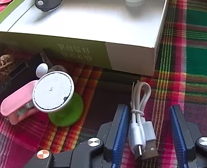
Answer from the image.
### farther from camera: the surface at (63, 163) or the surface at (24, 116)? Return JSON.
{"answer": "surface at (24, 116)"}

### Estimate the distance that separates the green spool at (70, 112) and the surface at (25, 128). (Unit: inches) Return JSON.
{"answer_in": 2.0}

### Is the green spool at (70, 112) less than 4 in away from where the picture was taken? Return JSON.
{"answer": false}

